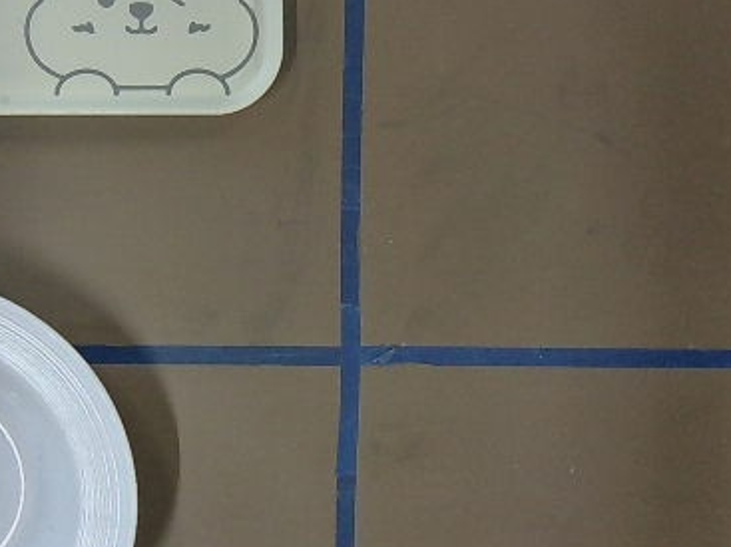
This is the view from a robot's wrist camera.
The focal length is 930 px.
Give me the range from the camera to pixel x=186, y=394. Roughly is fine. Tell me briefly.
Looking through the camera, pixel x=186, y=394 is about 48 cm away.
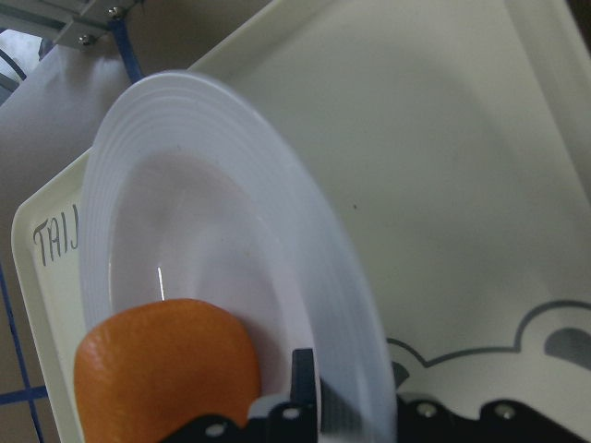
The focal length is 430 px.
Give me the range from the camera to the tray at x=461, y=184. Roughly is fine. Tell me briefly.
Looking through the camera, the tray at x=461, y=184 is about 16 cm away.
